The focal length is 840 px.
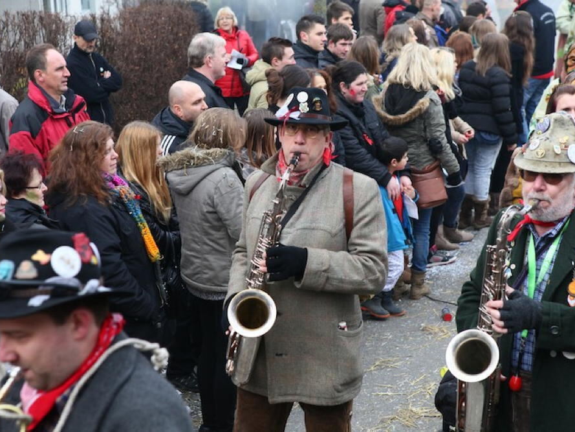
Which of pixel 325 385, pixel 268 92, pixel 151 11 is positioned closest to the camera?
pixel 325 385

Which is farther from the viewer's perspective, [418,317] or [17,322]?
[418,317]

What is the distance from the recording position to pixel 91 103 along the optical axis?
8671mm

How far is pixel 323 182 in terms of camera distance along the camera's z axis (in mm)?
4086

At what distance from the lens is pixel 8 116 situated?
7.03 meters

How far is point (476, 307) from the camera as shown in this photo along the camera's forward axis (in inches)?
151

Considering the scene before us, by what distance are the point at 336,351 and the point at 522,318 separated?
3.29ft

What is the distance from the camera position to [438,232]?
9407 millimetres

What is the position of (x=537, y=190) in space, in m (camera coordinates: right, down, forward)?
(1.05, -0.11, 3.52)

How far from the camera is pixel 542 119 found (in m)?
3.76

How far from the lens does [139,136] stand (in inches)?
210

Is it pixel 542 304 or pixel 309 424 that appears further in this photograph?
pixel 309 424

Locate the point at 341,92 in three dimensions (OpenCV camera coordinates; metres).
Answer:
(0.46, -1.06, 7.25)

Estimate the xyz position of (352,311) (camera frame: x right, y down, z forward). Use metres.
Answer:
(0.32, 0.47, 4.09)

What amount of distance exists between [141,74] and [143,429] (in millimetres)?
8285

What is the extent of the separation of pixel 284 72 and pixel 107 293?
5063mm

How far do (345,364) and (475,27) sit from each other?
28.2 ft

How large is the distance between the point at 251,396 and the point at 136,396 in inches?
79.7

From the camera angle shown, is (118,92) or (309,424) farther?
(118,92)

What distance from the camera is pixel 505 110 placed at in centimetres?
946

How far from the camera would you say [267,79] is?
24.3ft

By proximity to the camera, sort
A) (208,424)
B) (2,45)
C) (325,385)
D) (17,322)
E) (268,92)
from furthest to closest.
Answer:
(2,45) > (268,92) > (208,424) > (325,385) > (17,322)

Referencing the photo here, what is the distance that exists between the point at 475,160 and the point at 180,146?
4812 millimetres
